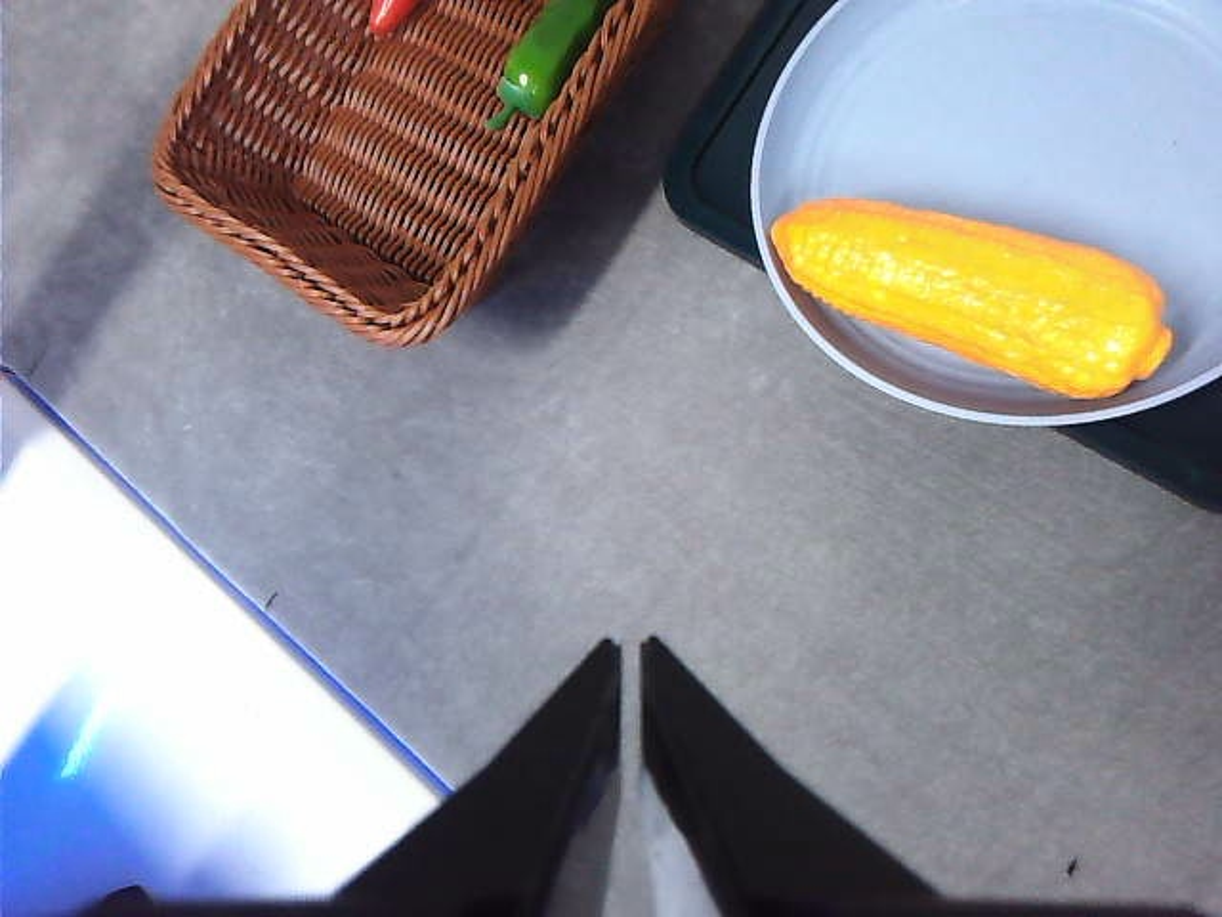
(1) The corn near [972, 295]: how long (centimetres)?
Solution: 13.6 centimetres.
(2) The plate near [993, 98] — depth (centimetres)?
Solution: 33.7 centimetres.
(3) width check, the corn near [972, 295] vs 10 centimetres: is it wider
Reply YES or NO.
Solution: NO.
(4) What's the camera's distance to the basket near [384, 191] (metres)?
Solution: 0.422 metres.
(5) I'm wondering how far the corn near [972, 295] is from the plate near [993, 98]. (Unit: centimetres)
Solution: 10.7 centimetres.
